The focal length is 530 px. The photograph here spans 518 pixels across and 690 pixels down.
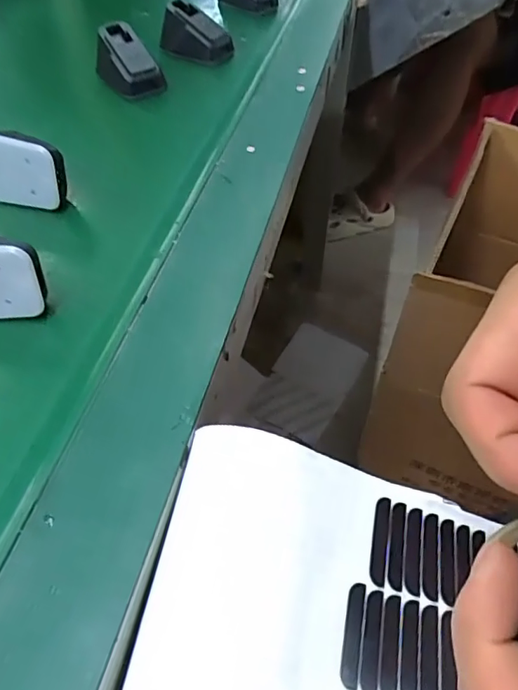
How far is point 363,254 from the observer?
1.394m

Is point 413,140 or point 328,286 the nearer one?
point 328,286

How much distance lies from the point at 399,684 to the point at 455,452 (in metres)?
0.564

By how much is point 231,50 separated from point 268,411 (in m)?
0.706

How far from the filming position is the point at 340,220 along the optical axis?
1.432 m

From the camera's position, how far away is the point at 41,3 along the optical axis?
2.748 feet

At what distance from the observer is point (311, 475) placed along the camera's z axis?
0.231 metres

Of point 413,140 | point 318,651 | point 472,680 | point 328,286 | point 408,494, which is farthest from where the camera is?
point 413,140

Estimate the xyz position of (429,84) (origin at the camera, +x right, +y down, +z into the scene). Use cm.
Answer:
(42.6, -65.0, 132.1)

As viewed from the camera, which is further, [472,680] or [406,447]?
[406,447]

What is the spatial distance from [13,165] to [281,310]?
0.913m

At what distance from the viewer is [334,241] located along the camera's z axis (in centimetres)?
142.6

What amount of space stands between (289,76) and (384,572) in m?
0.423

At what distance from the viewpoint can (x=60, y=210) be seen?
36.3 cm

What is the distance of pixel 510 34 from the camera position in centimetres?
107.0

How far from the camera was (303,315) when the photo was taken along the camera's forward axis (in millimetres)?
1252

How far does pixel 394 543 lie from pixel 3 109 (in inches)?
37.42

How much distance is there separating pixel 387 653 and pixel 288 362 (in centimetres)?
91.8

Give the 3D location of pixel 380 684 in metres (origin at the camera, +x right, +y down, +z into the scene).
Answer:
(0.048, 0.135, 0.210)

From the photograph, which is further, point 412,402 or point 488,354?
point 412,402

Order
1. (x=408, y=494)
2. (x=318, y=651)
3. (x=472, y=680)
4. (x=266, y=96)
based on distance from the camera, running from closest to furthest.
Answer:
1. (x=472, y=680)
2. (x=318, y=651)
3. (x=408, y=494)
4. (x=266, y=96)

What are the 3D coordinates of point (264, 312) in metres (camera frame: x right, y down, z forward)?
(0.012, -0.075, 1.225)

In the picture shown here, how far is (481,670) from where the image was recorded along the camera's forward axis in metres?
0.116
